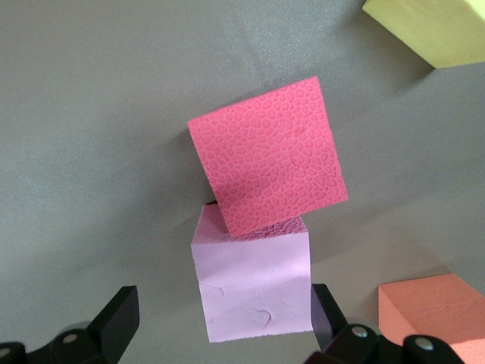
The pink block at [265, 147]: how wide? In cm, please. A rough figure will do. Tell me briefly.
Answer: In reality, the pink block at [265, 147] is 6 cm wide.
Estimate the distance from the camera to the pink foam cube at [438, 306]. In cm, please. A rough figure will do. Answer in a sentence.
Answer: Measured from the camera, the pink foam cube at [438, 306] is 20 cm away.
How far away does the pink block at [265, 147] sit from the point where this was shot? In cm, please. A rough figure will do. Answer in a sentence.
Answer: The camera's distance to the pink block at [265, 147] comes out to 13 cm.
